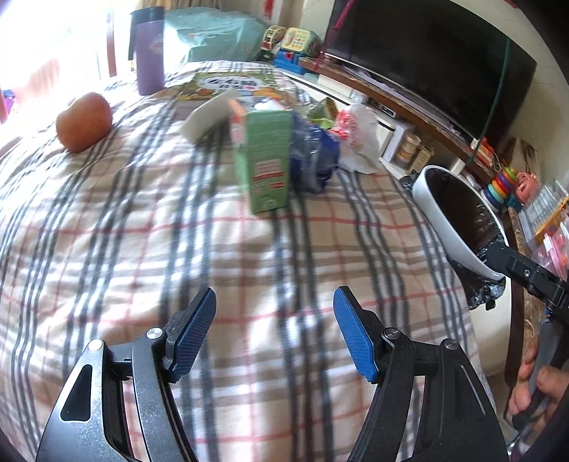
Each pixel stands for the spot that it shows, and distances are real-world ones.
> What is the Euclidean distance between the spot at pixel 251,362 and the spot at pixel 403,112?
About 1.187 m apart.
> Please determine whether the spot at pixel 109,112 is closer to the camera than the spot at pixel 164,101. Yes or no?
Yes.
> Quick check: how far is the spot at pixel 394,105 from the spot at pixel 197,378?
My estimate is 1.231 m.
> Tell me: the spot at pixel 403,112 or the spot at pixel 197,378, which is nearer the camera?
That's the spot at pixel 197,378.
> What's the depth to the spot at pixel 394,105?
The depth is 0.893 m.
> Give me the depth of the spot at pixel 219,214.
Roughly 0.172 m from the viewpoint.
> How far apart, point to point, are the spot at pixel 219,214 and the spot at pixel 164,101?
Close to 0.277 m.
